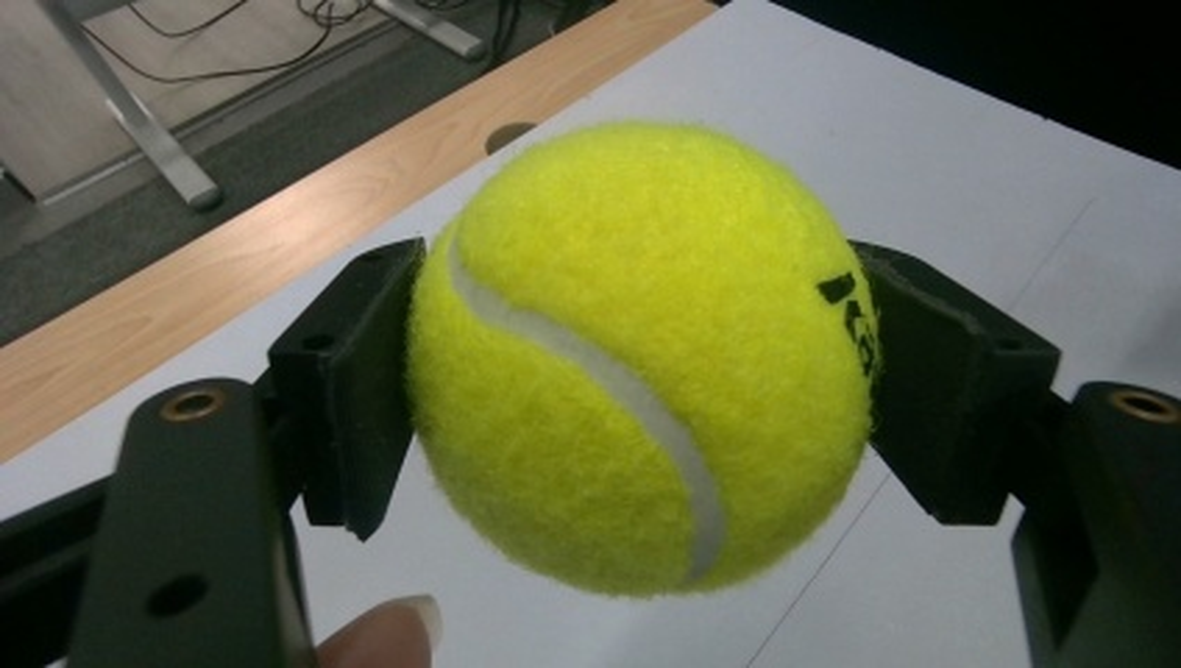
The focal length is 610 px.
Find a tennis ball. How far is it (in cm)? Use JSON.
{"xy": [642, 363], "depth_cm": 7.2}
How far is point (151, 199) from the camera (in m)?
1.337
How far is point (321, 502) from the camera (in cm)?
8.1
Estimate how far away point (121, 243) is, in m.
1.260
